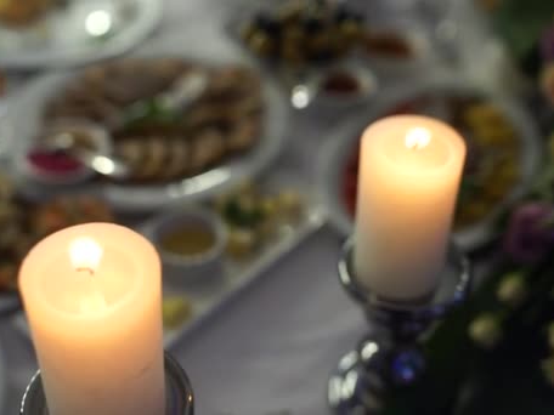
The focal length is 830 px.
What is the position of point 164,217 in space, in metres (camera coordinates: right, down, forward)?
(-0.14, 0.01, 1.01)

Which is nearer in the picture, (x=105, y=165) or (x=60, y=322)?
(x=60, y=322)

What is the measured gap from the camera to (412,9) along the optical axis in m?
1.47

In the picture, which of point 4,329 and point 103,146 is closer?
point 4,329

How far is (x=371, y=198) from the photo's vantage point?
65 cm

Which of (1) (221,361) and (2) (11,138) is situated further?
(2) (11,138)

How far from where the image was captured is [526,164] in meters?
1.13

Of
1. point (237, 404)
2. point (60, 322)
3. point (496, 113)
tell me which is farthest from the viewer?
point (496, 113)

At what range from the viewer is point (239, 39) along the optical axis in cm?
128

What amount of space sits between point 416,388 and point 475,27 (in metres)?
0.80

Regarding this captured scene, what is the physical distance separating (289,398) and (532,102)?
2.07 feet

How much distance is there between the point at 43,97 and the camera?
123 cm

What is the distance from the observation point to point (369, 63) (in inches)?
51.8

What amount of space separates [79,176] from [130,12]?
44cm

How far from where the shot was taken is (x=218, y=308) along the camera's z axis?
3.11 feet

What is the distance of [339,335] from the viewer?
0.94 meters

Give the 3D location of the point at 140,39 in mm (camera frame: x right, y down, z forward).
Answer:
(-225, -277, 1364)

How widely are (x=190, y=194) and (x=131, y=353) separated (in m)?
0.60

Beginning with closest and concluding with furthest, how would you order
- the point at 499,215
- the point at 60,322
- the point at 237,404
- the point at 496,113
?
the point at 60,322
the point at 237,404
the point at 499,215
the point at 496,113

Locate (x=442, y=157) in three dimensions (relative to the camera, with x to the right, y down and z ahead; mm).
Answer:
(122, -37, 622)

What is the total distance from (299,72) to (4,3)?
21.4 inches

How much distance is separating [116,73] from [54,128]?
153 mm

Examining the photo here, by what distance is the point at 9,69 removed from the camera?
4.25ft
